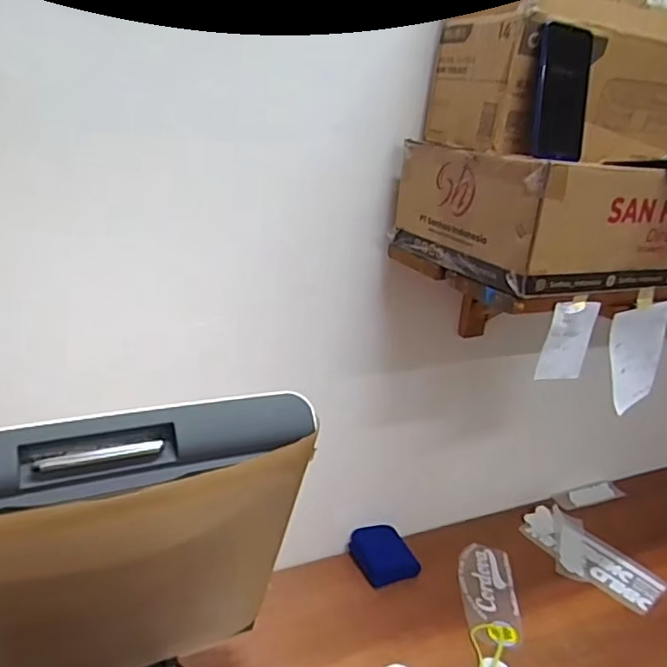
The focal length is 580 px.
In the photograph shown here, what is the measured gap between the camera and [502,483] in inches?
52.49

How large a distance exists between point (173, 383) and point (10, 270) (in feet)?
1.330

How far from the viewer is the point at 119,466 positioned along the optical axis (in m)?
0.531

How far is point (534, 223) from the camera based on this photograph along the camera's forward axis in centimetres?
64.7

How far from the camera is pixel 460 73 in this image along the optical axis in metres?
0.784

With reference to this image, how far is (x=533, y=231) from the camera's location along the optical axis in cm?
65.0

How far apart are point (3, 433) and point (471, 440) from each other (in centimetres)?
102.3

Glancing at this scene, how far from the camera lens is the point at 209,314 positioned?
102.3cm

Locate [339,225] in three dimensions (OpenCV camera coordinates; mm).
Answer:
(11, -177, 956)

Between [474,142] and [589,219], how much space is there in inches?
7.25

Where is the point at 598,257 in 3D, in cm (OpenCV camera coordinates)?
(31.8, -9.1, 69.7)

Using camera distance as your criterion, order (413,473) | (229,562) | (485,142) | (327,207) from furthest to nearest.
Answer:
(413,473) > (327,207) > (485,142) > (229,562)

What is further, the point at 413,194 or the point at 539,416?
the point at 539,416

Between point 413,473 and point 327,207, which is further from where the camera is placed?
point 413,473

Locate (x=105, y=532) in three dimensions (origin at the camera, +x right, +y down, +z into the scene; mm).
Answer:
(-205, 179, 523)

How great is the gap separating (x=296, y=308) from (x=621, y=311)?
50.9cm

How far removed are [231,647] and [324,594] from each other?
0.596 ft

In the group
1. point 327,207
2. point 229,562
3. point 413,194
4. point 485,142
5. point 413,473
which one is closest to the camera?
point 229,562

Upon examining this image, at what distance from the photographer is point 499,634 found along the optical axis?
1.025 meters

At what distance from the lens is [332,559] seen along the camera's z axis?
113.8cm

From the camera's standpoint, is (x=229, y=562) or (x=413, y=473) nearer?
(x=229, y=562)

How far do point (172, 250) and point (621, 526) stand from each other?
1.151 m

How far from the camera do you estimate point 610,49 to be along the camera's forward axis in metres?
0.721
